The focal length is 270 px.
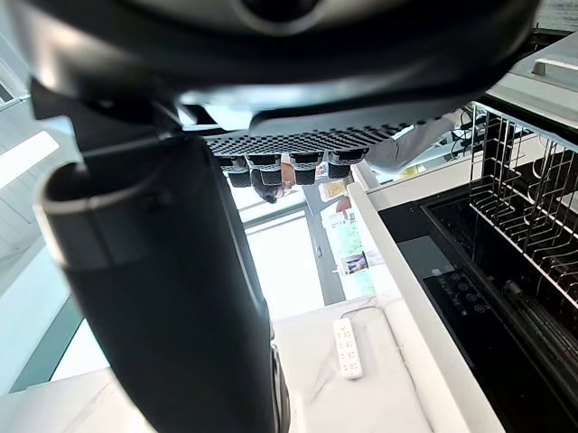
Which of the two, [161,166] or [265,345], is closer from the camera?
[161,166]

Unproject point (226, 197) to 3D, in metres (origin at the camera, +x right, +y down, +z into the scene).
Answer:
(-0.015, -0.005, 0.062)

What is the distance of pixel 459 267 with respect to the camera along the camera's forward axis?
1.803 ft

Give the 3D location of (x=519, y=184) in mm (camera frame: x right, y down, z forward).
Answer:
(503, -78, 607)

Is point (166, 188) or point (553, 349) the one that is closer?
point (166, 188)

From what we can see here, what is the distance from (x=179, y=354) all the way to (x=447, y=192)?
804 millimetres

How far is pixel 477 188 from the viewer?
0.671 m

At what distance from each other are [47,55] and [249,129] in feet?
0.115

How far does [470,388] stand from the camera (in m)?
0.367

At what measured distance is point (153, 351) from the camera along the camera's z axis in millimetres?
51

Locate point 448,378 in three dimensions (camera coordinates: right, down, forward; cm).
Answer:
(21.7, 22.3, 38.3)

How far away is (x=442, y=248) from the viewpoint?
595 mm

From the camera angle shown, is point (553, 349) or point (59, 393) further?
point (59, 393)

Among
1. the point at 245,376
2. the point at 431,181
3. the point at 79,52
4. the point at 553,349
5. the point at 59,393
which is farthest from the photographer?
the point at 59,393

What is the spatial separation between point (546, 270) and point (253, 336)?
2.091ft

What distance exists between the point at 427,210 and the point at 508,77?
371 mm

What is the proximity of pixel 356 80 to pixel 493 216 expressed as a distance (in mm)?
714

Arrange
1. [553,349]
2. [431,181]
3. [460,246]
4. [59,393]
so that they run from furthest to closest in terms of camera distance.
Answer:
[59,393], [431,181], [460,246], [553,349]

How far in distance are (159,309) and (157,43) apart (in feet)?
0.143

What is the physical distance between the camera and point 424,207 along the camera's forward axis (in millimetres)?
695

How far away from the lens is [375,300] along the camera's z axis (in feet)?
3.714

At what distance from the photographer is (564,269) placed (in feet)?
1.560

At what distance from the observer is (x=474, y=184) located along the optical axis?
682 millimetres
